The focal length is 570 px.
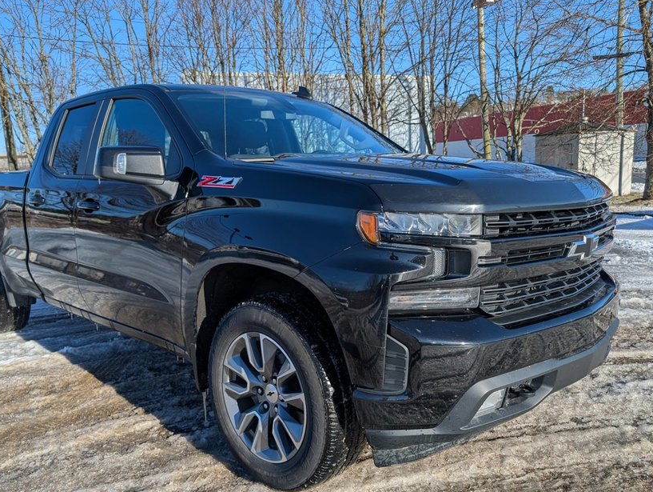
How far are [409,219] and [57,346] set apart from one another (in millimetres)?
3821

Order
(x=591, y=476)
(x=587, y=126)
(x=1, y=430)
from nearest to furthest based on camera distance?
(x=591, y=476)
(x=1, y=430)
(x=587, y=126)

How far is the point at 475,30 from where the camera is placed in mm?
16022

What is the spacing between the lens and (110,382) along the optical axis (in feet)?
12.8

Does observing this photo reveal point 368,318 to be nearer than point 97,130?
Yes

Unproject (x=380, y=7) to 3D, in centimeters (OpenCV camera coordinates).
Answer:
(149, -666, 1624)

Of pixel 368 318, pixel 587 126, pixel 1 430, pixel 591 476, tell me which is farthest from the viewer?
pixel 587 126

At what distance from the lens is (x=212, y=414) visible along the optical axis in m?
3.34

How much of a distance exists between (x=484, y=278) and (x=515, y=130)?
1588 centimetres

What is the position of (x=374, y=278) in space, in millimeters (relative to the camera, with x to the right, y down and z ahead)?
(172, 116, 2069)

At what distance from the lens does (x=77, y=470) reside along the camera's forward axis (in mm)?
2768

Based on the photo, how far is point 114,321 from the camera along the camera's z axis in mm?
3490

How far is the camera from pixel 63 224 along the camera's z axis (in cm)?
375

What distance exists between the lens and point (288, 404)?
2449mm

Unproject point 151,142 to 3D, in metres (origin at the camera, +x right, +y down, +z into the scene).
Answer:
(-1.02, -0.61, 3.30)

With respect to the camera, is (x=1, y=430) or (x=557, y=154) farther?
(x=557, y=154)

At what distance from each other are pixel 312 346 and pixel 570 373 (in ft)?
3.61

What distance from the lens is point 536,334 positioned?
2233mm

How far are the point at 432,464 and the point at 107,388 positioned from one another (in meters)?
2.27

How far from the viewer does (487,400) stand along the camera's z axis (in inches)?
86.4

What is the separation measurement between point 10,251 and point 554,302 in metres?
4.08

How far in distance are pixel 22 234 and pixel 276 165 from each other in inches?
105

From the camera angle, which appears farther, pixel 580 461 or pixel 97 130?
pixel 97 130
